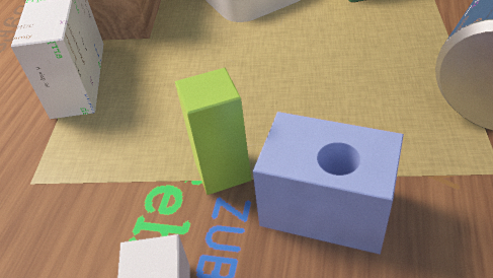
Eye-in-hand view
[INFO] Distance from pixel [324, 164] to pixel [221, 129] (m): 0.053
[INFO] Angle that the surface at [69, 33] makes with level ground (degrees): 88
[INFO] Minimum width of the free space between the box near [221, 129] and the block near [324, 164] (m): 0.013
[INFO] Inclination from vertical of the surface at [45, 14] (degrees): 90
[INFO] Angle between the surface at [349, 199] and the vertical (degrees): 0
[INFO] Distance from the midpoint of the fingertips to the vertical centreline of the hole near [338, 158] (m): 0.097
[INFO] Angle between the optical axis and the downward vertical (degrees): 43
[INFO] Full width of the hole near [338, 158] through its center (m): 0.020
